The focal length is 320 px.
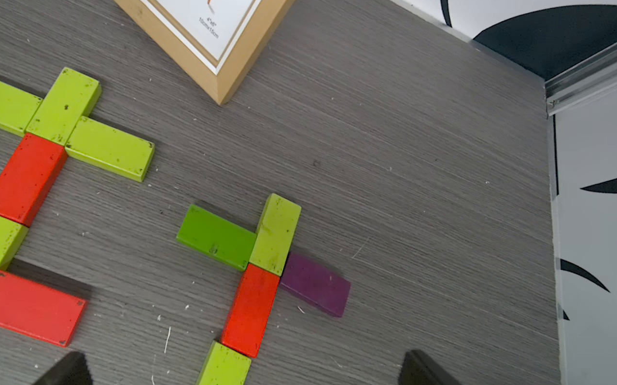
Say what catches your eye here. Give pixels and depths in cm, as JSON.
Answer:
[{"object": "purple block", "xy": [315, 285], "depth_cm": 27.3}]

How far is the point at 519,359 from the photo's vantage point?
353mm

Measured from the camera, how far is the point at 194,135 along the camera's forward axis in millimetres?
277

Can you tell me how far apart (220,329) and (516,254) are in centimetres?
32.2

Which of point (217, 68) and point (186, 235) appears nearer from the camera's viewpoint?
point (186, 235)

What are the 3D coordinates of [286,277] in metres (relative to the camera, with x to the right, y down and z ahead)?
(-0.020, 0.064, 0.264)

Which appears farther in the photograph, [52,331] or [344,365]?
[344,365]

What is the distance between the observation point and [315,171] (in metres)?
0.317

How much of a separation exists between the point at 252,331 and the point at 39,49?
0.286 metres

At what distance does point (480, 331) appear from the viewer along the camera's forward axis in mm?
343

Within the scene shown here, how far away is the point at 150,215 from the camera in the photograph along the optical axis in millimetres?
244

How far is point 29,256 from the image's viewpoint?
0.662 ft

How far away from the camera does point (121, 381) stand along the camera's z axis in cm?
20.8

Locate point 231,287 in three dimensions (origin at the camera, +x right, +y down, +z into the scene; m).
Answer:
(-0.063, 0.071, 0.255)

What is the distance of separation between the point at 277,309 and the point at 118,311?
121mm

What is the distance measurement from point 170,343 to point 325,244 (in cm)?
14.8

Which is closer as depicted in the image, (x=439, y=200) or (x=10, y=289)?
(x=10, y=289)

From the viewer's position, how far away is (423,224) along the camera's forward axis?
35.2cm
